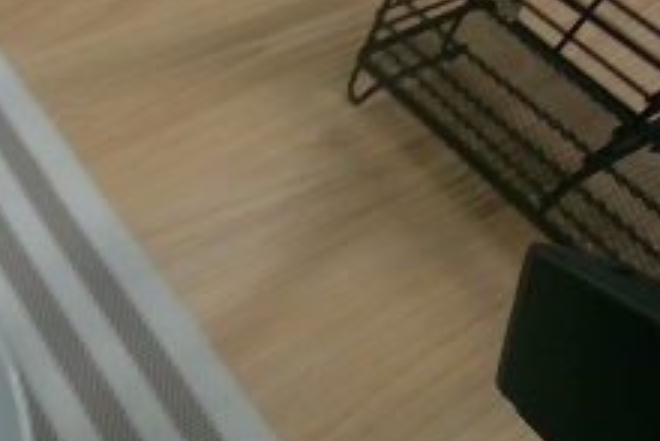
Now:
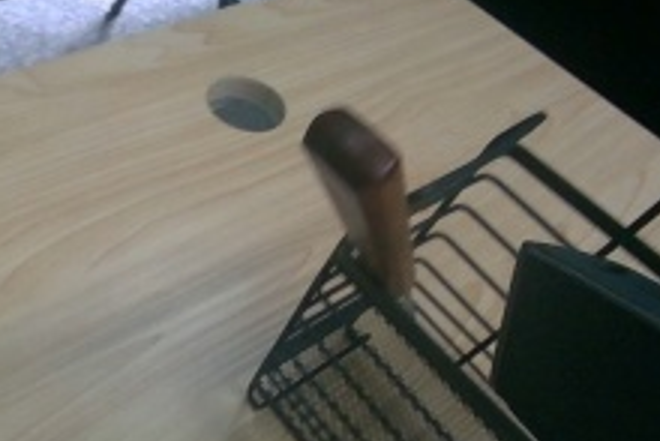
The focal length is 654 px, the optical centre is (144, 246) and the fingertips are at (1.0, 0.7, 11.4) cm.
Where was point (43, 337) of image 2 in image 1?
[151, 45]
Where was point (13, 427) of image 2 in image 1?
[129, 108]
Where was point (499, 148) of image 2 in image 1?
out of view
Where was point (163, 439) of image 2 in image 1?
[269, 123]
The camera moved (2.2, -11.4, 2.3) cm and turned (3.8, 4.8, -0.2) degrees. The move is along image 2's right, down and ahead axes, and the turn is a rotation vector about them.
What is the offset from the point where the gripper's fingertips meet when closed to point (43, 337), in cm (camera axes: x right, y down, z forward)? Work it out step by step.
Match in image 1: (151, 45)
Lens distortion: small
Without the rotation = (151, 45) rotated by (-3.8, -4.8, 0.2) degrees = (97, 91)
Parallax in y = 91 − 337 = -246 px
Pixels from centre = 91 − 246 = -155 px
Depth = (focal length × move down − pixels from centre × move ahead) / parallax = (654 × (-11.4) − (-155) × 2.3) / (-246) = (-7455.6 − (-356.5)) / (-246) = -7099.1 / (-246) = 28.9 cm
Right of the camera = (x − centre x) × depth / focal length = (43 − 144) × 28.9 / 654 = -4.5 cm
Down from the camera = (y − centre y) × depth / focal length = (337 − 246) × 28.9 / 654 = 4.0 cm
From the fingertips = (right, down, depth) − fingertips = (-4.5, 4.0, 28.9) − (1.0, 0.7, 11.4) = (-5.5, 3.3, 17.5) cm
Between the fingers? no
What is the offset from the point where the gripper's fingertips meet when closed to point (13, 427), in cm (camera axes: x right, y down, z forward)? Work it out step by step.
Match in image 1: (129, 108)
Lens distortion: small
Without the rotation = (129, 108) rotated by (-3.8, -4.8, 0.2) degrees = (75, 152)
Parallax in y = 152 − 427 = -275 px
Pixels from centre = 152 − 246 = -94 px
Depth = (focal length × move down − pixels from centre × move ahead) / parallax = (654 × (-11.4) − (-94) × 2.3) / (-275) = (-7455.6 − (-216.2)) / (-275) = -7239.4 / (-275) = 26.3 cm
Right of the camera = (x − centre x) × depth / focal length = (13 − 144) × 26.3 / 654 = -5.3 cm
Down from the camera = (y − centre y) × depth / focal length = (427 − 246) × 26.3 / 654 = 7.3 cm
From the fingertips = (right, down, depth) − fingertips = (-5.3, 7.3, 26.3) − (1.0, 0.7, 11.4) = (-6.3, 6.6, 14.9) cm
Between the fingers? no
